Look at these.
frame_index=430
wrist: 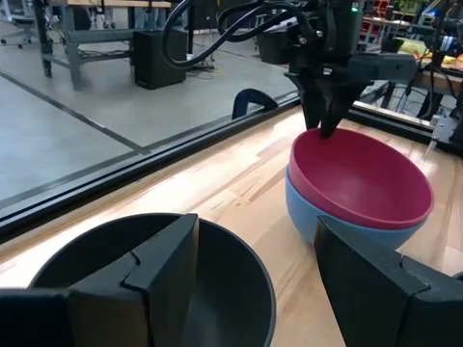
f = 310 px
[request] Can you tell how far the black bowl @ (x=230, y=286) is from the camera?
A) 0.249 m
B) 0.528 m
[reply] A
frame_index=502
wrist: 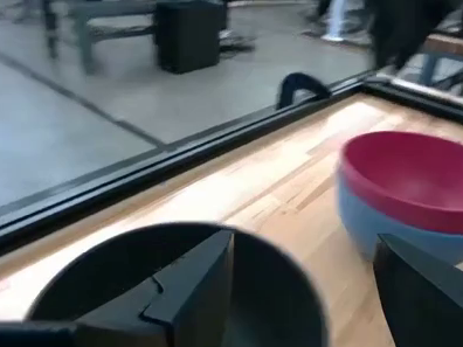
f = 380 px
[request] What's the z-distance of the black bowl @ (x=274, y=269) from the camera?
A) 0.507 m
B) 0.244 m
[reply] B
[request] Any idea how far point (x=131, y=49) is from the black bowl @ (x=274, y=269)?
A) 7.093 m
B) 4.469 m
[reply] B
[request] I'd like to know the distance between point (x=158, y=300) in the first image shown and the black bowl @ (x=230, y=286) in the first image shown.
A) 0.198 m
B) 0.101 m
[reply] A
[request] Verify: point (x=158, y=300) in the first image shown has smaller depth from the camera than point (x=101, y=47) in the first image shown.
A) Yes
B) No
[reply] A
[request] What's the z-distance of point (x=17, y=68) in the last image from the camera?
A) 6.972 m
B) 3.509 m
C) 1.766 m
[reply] B
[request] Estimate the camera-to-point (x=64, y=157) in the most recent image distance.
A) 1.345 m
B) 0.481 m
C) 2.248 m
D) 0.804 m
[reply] C
